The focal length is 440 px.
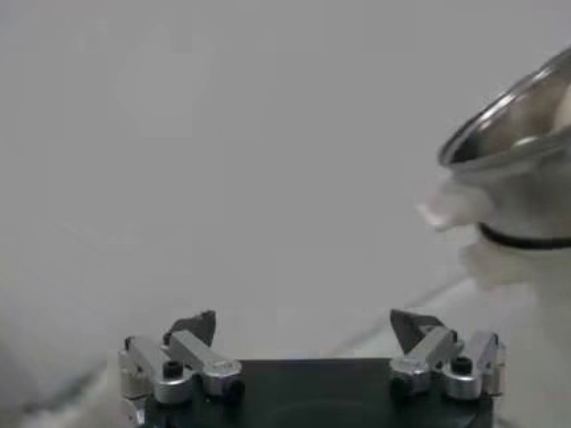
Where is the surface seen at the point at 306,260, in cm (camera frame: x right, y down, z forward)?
(3.3, 7.2, 68.2)

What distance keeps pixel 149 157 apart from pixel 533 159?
0.549m

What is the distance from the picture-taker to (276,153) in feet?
2.164

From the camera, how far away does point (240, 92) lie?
2.127 ft

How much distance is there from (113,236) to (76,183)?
10.2 centimetres

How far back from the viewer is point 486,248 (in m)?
0.357

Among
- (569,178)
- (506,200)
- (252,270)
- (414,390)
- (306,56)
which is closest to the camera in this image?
(414,390)

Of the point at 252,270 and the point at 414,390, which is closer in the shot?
the point at 414,390

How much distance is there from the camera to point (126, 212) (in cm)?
69.0

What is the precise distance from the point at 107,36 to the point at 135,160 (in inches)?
7.40

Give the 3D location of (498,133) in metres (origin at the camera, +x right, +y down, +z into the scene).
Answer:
(0.210, -0.080, 0.435)

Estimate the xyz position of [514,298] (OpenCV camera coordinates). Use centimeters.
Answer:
(28.0, 10.3, 53.5)

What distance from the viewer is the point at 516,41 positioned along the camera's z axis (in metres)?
0.610

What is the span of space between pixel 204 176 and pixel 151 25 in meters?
0.234

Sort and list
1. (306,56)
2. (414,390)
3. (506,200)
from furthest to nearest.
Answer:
(306,56)
(506,200)
(414,390)

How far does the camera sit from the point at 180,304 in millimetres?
708

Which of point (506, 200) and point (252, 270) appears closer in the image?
point (506, 200)

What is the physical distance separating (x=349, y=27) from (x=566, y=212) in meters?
0.452

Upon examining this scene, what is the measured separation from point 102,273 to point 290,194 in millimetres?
336

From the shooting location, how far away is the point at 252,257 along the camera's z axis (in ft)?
2.258

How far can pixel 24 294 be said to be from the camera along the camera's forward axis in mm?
723

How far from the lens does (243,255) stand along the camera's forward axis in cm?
68.8

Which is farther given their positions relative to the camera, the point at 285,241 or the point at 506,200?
the point at 285,241
